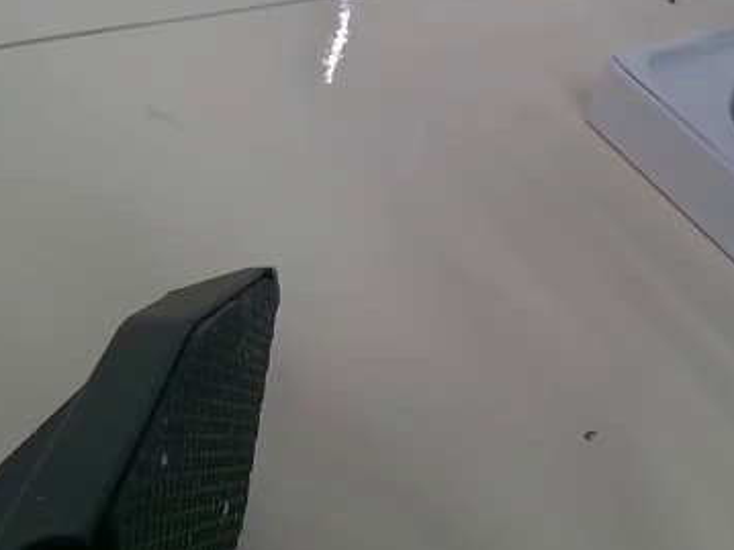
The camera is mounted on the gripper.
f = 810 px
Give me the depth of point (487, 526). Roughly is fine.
Somewhere near 14 centimetres.
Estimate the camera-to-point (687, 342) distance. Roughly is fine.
Roughly 18 centimetres from the viewpoint.
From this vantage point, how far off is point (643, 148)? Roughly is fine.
Point (643, 148) sits about 22 centimetres away.
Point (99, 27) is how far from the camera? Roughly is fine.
Looks like 23 centimetres.
